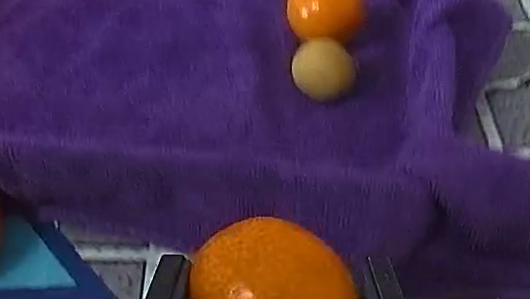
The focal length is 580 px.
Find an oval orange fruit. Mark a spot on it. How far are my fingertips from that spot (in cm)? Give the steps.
Where the fingertips would meet: pixel (280, 285), depth ≈ 12.9 cm
Oval orange fruit: pixel (323, 3), depth ≈ 24.4 cm
Forward = object depth − fingertip depth = 24.4 − 12.9 = 11.5 cm
Right of the fingertips ≈ 1.9 cm
Down from the fingertips ≈ -8.8 cm
Distance = √(forward² + right² + down²) = √(11.5² + 1.9² + (-8.8)²) = 14.6 cm
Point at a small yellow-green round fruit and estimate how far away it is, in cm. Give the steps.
Position in the image: (323, 67)
Edge pixels: (300, 46), (346, 92)
Span in the image = √((346 − 300)² + (92 − 46)²) = 65 px
Actual span ≈ 2.6 cm
Depth = focal length × actual span ÷ span in the image = 580 × 2.6 ÷ 65 = 23.2 cm
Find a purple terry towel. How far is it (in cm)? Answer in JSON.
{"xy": [113, 80], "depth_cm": 25.2}
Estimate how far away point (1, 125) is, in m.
0.235
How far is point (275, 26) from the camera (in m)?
0.270
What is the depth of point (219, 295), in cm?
10.3
